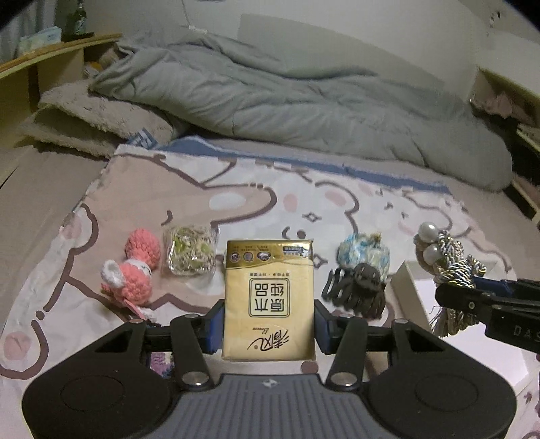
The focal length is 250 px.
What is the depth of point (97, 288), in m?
0.28
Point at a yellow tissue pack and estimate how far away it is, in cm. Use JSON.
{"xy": [269, 276], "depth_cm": 14.4}
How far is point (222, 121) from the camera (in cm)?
60.8
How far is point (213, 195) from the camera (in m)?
0.45
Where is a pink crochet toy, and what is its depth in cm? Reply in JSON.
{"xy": [128, 281], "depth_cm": 24.5}
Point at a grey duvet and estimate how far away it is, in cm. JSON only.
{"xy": [225, 87], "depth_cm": 59.2}
